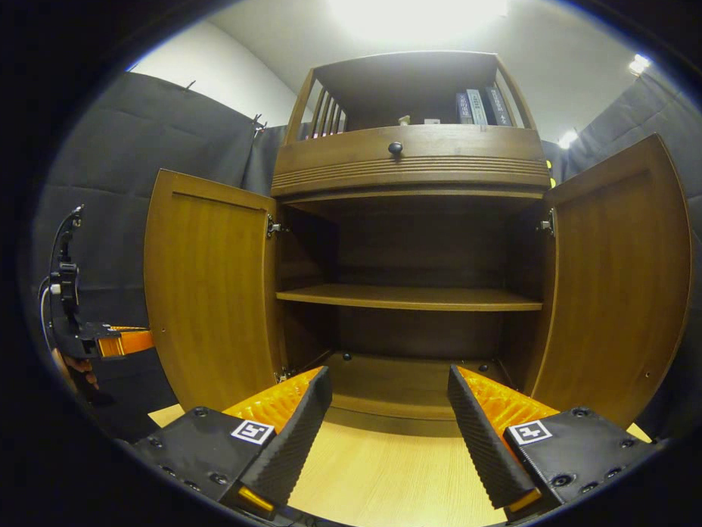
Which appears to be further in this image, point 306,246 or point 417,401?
point 306,246

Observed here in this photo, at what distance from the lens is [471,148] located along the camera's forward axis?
1.180ft

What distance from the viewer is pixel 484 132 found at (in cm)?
35.2

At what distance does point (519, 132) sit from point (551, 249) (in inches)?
10.74

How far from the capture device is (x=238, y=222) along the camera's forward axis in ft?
1.381

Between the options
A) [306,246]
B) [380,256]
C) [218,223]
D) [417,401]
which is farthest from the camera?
[380,256]

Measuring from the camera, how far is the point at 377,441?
1.385 ft

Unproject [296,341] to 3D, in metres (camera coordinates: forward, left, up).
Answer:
(0.606, 0.149, -0.230)

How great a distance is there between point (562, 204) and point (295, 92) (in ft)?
7.065

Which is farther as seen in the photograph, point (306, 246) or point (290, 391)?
point (306, 246)

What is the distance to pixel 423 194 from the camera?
0.398 metres

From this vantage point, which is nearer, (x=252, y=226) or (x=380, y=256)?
(x=252, y=226)

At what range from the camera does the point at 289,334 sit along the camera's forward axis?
1.888 ft

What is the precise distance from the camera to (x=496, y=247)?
2.133 ft

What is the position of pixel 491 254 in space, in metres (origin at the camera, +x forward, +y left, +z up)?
(0.658, -0.429, 0.035)

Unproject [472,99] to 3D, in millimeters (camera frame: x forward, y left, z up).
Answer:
(489, -322, 552)

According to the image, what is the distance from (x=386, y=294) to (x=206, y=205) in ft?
1.318

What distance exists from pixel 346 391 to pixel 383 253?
0.499 meters

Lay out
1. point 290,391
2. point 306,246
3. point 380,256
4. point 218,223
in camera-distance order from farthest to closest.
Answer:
point 380,256 > point 306,246 > point 218,223 > point 290,391

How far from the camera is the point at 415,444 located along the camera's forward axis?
39.8cm

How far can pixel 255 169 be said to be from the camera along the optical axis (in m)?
1.226

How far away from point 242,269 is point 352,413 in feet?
1.656

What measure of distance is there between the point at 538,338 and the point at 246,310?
1.871 feet
